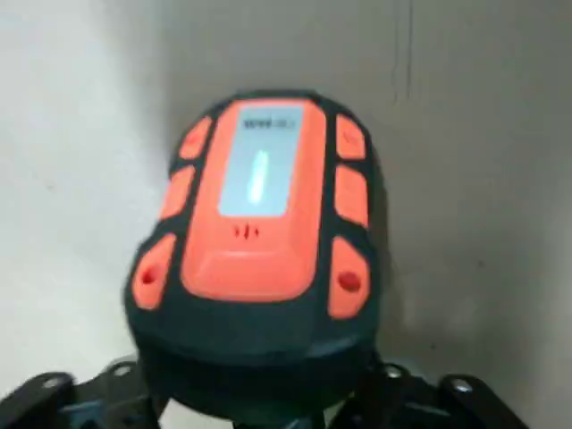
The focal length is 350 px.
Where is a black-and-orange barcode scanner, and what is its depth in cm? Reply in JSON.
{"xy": [253, 290], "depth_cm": 8.2}
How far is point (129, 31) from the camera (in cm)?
13.2
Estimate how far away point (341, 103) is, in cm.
13.8
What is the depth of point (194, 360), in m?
0.077
